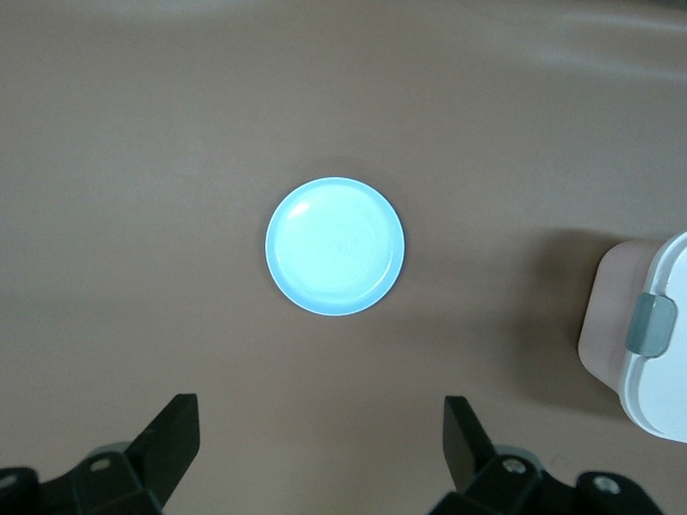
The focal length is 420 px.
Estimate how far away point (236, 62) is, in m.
0.551
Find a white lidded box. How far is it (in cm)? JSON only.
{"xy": [649, 343], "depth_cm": 43.1}
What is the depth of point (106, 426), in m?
0.598
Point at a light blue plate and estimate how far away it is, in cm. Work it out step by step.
Position in the image: (335, 245)
Opposite edges: (265, 246), (405, 246)
Size in pixels = 405 - 265 = 140 px
Real size ≈ 18.7 cm
Depth = focal length · real size / size in pixels = 420 · 18.7 / 140 = 56.1 cm
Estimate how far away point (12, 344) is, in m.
0.585
